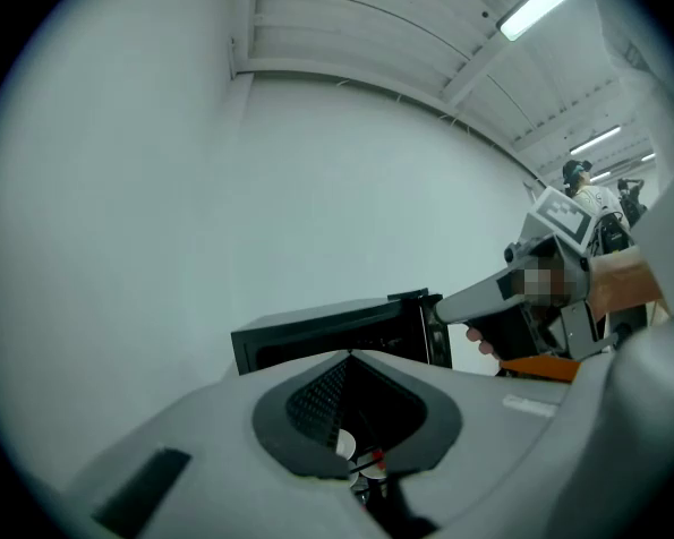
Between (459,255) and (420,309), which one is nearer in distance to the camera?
(420,309)

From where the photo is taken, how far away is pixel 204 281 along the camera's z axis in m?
0.600

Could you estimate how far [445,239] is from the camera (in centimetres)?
98.3

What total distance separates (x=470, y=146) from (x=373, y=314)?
2.315 m

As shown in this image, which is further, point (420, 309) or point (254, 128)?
point (254, 128)

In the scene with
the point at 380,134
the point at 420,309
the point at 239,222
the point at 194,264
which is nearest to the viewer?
the point at 420,309

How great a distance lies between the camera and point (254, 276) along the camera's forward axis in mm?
680

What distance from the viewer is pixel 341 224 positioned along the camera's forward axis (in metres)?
0.818

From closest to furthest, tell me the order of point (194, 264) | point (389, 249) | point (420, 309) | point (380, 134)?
1. point (420, 309)
2. point (194, 264)
3. point (389, 249)
4. point (380, 134)

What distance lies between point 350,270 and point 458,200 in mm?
1060

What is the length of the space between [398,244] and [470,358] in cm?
93.3

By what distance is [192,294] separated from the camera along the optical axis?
1.793 ft

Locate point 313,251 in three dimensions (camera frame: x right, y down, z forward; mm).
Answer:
(-107, -79, 762)

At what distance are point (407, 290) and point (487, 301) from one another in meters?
0.772

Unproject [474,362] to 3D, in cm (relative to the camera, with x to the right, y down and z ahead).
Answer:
(93.9, 65.1, 89.4)

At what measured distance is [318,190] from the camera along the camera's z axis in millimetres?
818

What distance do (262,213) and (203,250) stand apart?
0.304 metres

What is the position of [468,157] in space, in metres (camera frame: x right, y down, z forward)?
(1.335, -1.150, 1.289)

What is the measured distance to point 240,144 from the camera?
74.6cm

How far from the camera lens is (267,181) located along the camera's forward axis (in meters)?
0.758

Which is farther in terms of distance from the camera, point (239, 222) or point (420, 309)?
point (239, 222)

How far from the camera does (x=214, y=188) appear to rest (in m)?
0.679

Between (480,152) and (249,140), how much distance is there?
2413 mm
